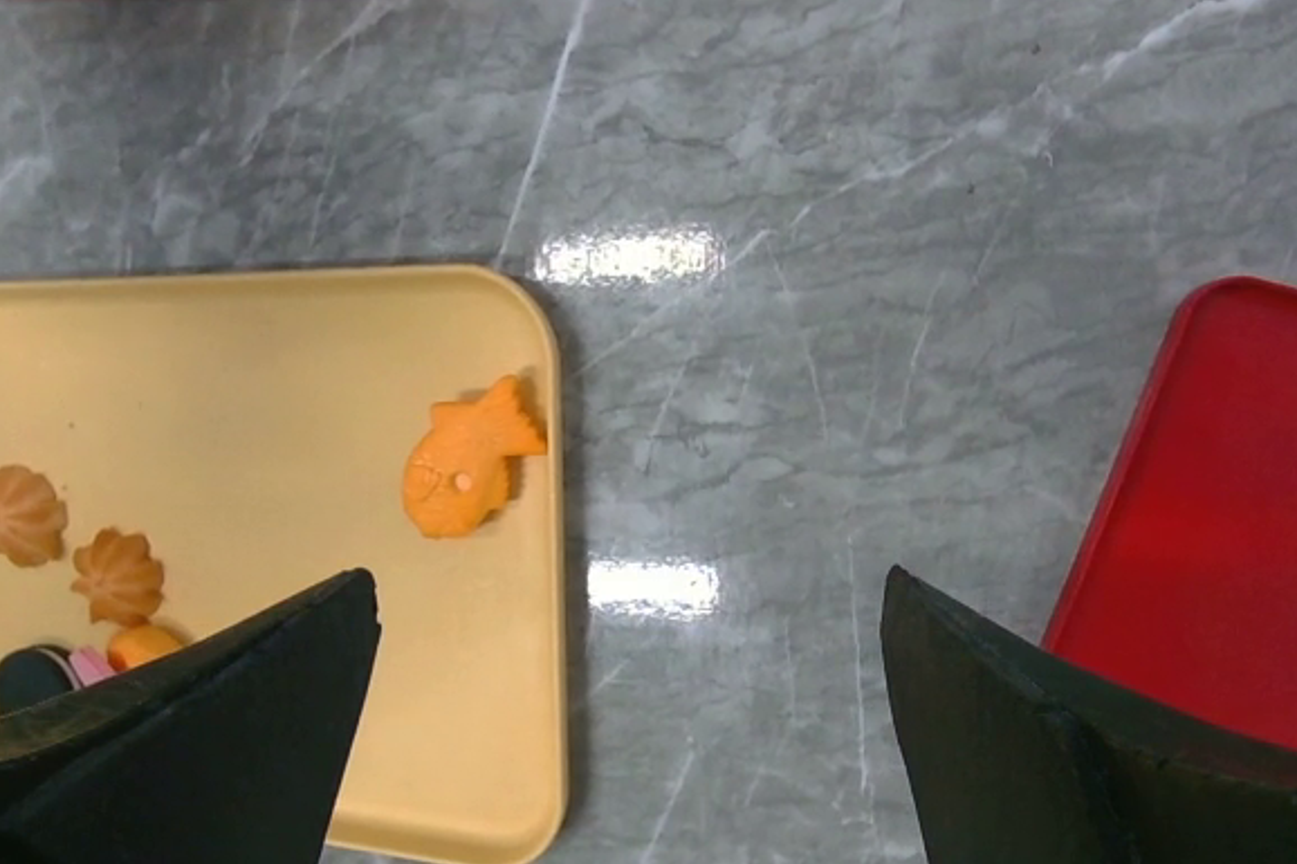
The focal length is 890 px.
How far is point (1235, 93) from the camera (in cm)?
24.1
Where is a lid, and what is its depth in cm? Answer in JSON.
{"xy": [1244, 537], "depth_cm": 25.5}
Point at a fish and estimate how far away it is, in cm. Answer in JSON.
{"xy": [470, 458], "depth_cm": 30.0}
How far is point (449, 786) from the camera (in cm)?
33.9
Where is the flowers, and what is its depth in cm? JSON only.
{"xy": [21, 512], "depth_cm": 36.8}
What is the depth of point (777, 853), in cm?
31.0
